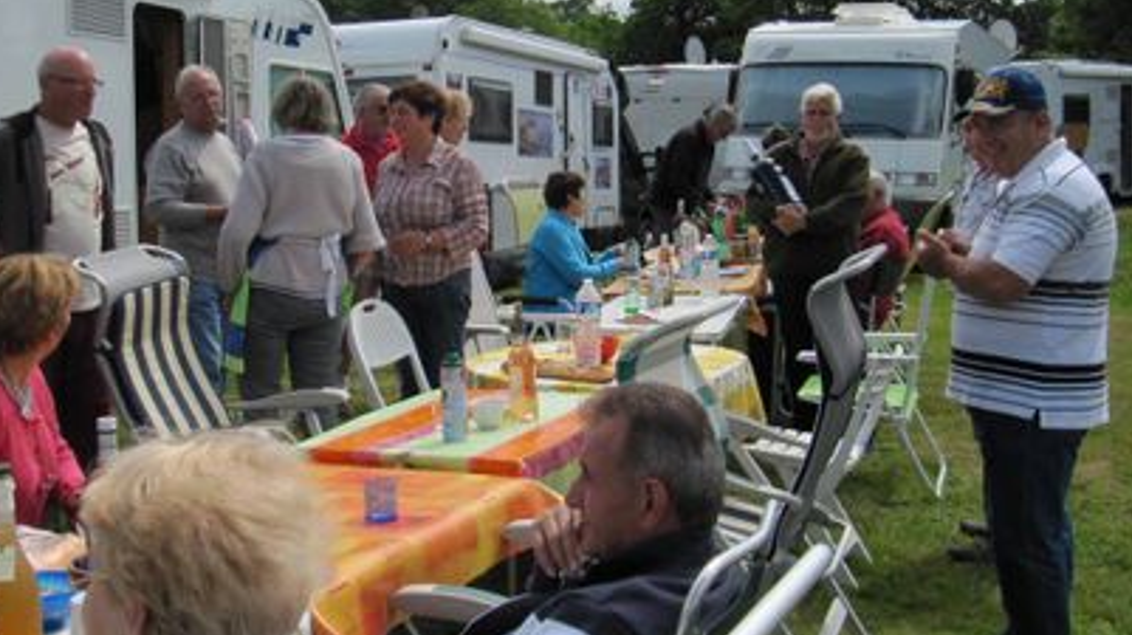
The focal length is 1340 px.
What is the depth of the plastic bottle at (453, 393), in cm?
376.0
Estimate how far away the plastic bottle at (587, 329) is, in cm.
490.6
